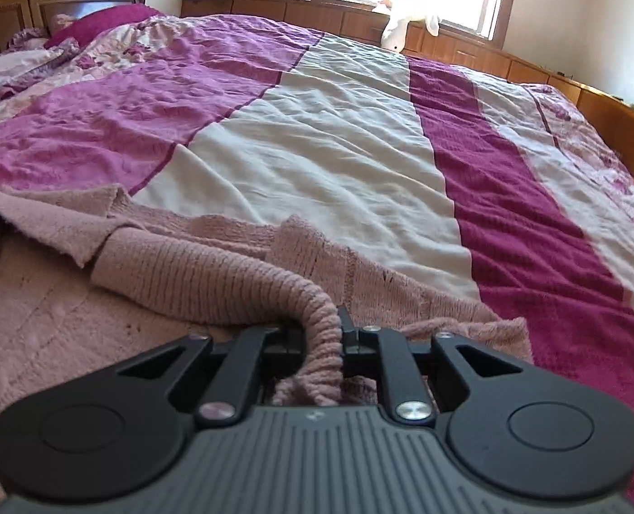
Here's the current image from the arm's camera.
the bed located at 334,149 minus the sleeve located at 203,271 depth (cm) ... 23.5
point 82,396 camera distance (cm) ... 5.4
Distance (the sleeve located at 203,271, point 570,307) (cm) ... 24.6
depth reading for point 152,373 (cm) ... 7.4
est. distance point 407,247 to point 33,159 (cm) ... 40.7
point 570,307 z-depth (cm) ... 19.8
